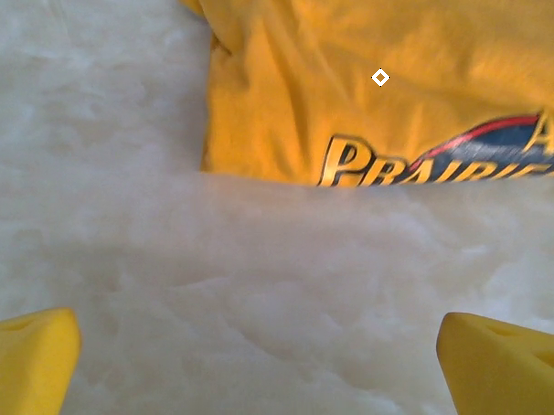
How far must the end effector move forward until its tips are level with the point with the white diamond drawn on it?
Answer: 96 millimeters
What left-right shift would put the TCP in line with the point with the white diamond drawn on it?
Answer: right by 54 millimeters
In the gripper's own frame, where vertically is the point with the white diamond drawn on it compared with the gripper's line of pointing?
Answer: up by 51 millimeters
